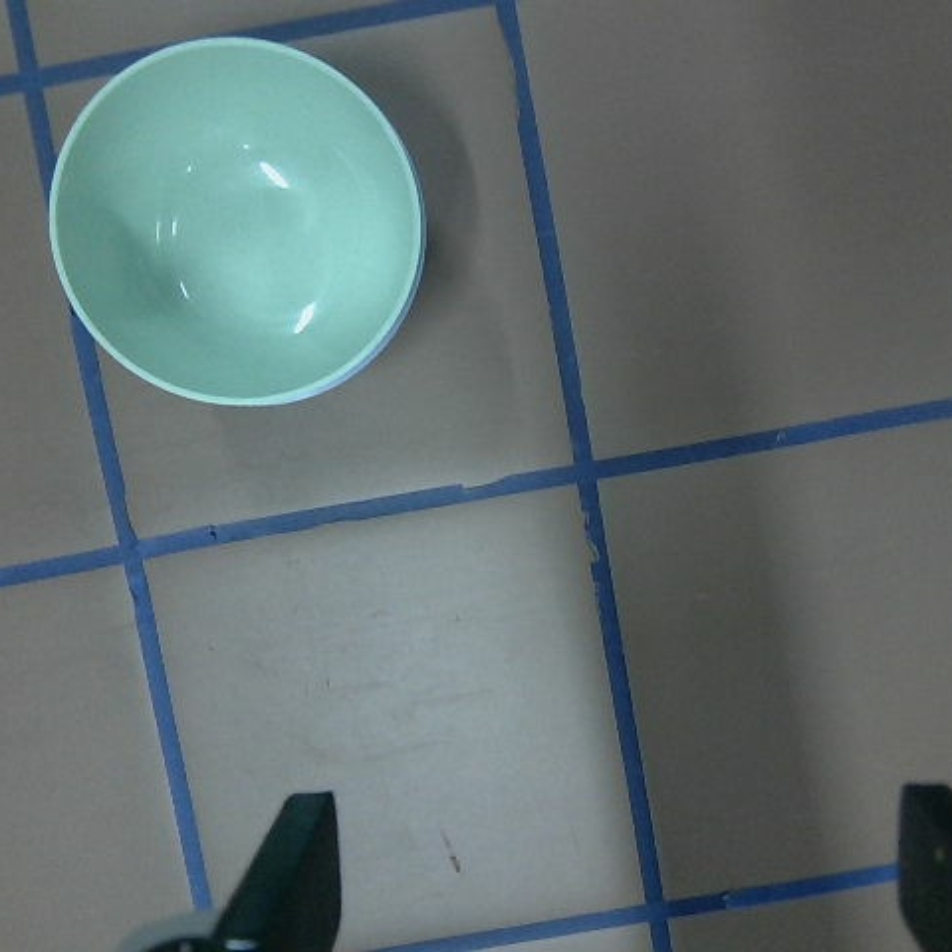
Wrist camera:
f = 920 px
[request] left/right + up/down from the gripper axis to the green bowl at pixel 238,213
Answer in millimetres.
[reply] Left: 164 mm; up: 155 mm.
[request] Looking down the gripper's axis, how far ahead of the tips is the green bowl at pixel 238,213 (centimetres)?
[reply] 31.4 cm.
